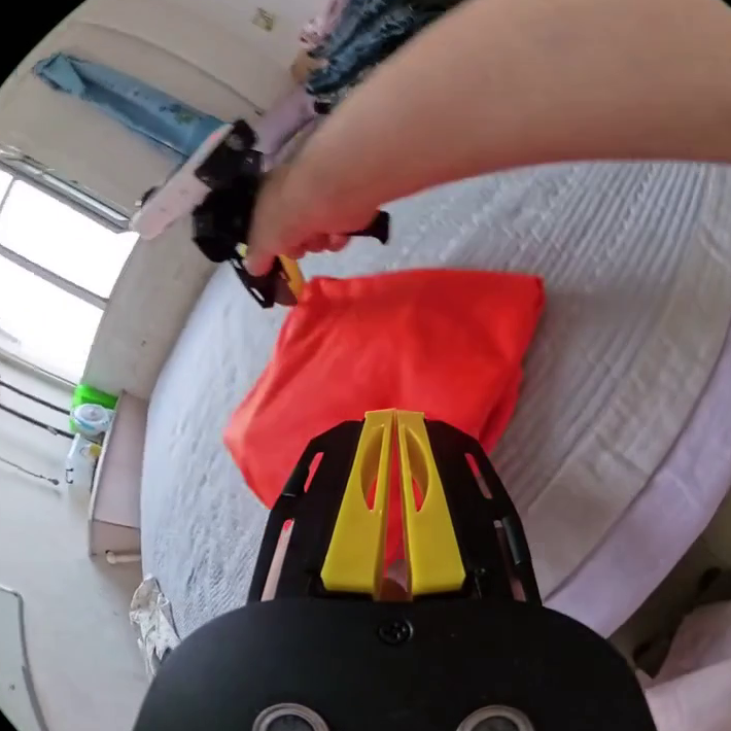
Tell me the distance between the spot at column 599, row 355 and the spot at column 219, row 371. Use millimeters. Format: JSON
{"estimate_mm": 756}
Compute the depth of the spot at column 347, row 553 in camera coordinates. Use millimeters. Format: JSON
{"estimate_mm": 62}
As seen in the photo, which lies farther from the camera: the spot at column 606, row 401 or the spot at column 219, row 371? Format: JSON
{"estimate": "spot at column 219, row 371"}
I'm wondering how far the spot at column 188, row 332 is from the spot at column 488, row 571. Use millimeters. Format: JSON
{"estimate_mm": 1835}
